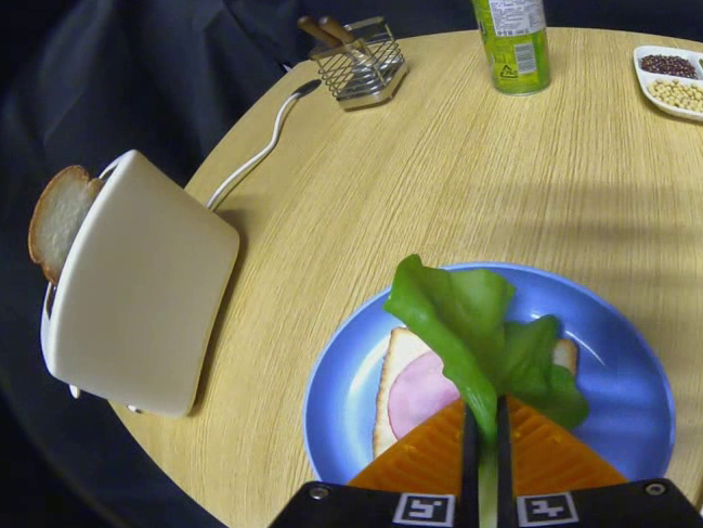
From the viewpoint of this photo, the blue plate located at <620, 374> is 5.3 inches away.
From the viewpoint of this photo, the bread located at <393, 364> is 7.8 inches away.
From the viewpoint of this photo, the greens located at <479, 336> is 5.9 inches away.
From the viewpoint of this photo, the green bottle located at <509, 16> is 8.3 inches away.
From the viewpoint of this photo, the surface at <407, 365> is 7.4 inches away.
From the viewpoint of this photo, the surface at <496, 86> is 12.0 inches away.
